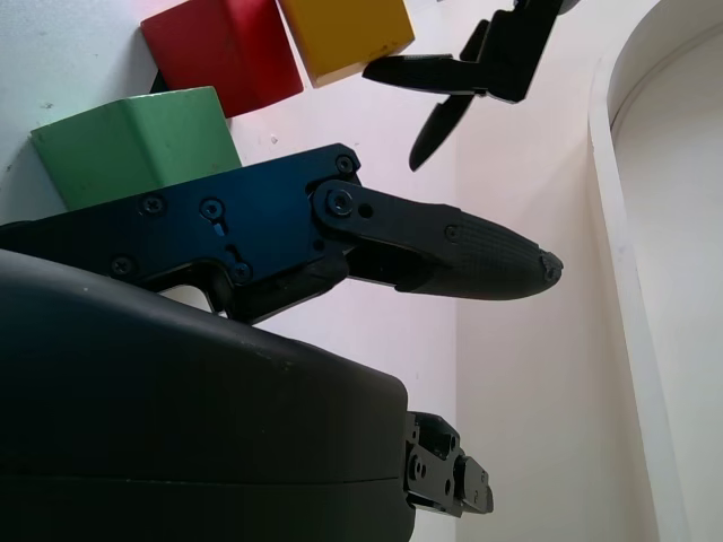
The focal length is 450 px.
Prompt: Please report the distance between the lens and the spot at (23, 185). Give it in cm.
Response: The camera sees the spot at (23, 185) at a depth of 15.3 cm.

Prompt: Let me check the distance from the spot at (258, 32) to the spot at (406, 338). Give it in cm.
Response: Measured in 3D, the distance from the spot at (258, 32) to the spot at (406, 338) is 34.8 cm.

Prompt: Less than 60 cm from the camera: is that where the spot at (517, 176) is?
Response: Nope.

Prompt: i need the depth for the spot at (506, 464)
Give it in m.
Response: The spot at (506, 464) appears at a camera distance of 0.631 m.

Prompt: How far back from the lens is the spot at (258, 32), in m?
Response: In camera coordinates, the spot at (258, 32) has a depth of 0.197 m.

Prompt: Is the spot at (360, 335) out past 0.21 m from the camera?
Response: Yep.

